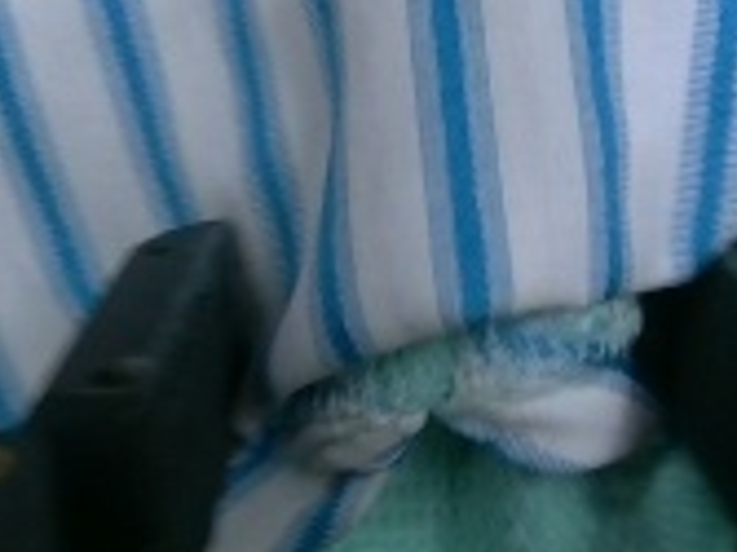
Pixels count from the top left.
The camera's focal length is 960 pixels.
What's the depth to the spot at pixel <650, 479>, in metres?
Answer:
0.093
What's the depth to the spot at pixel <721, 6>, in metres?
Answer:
0.085
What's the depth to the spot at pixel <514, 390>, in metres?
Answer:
0.087
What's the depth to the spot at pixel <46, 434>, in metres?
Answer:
0.067
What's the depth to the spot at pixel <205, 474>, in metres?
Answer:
0.082
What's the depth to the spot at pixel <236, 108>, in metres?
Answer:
0.096
